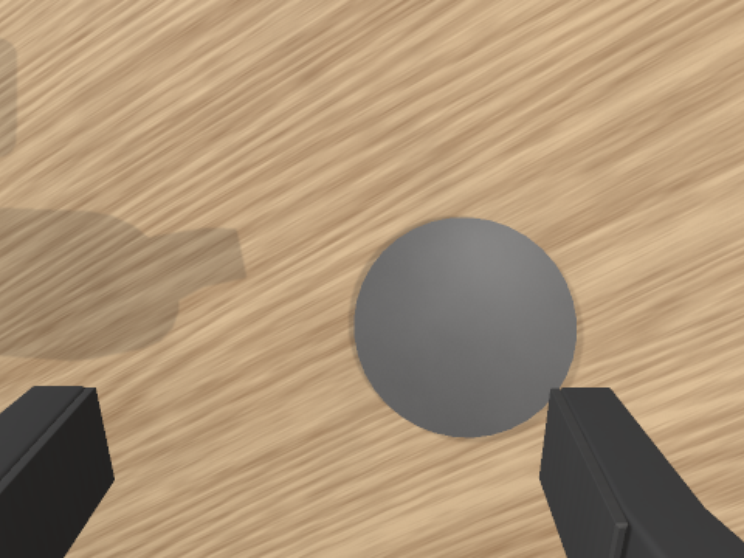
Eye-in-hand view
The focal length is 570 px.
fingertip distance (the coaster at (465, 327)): 0.15 meters
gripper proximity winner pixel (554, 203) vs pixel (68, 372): pixel (554, 203)
